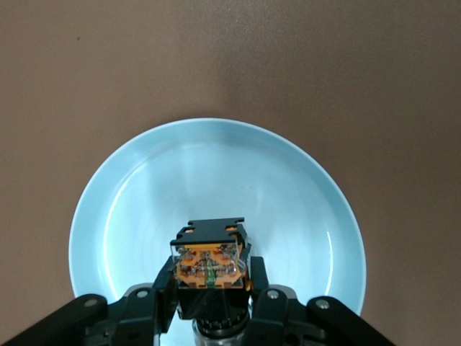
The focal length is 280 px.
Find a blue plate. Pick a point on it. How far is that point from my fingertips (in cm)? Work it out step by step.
Where the fingertips would meet: at (215, 281), depth ≈ 16.4 cm
Blue plate: at (184, 171), depth ≈ 17.9 cm
Ahead = object depth - fingertip depth = 17.9 - 16.4 = 1.5 cm
Right of the fingertips ≈ -2.0 cm
Down from the fingertips ≈ -6.5 cm
Distance = sqrt(ahead^2 + right^2 + down^2) = sqrt(1.5^2 + (-2.0)^2 + (-6.5)^2) = 7.0 cm
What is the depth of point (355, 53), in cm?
16.6
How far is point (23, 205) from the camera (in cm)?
20.5
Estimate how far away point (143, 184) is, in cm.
18.2
